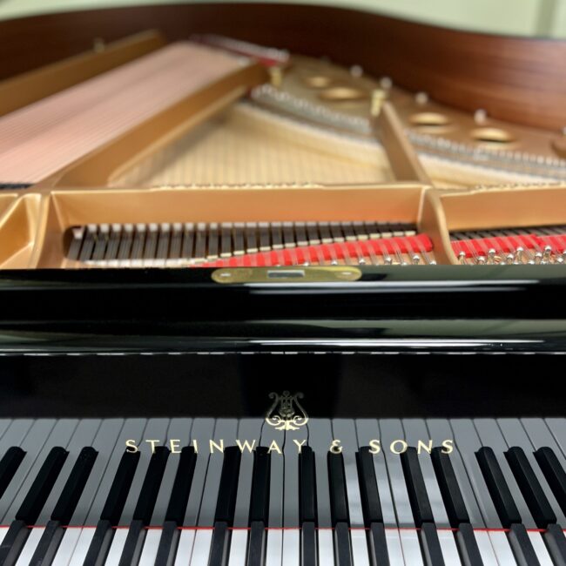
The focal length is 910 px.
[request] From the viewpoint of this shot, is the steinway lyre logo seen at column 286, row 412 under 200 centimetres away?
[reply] Yep.
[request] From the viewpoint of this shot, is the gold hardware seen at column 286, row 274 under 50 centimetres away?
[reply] Nope.
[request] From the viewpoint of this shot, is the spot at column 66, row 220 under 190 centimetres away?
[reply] Yep.
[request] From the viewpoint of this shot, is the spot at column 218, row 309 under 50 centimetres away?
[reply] Nope.
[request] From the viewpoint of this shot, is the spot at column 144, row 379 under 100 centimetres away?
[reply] Yep.
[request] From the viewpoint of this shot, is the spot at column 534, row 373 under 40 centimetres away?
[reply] Nope.
